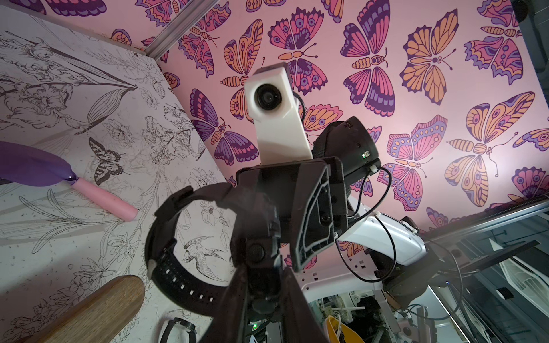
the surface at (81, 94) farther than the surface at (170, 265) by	27 cm
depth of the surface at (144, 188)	42 cm
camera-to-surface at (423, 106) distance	59 cm
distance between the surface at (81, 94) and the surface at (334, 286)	65 cm
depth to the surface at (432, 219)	67 cm
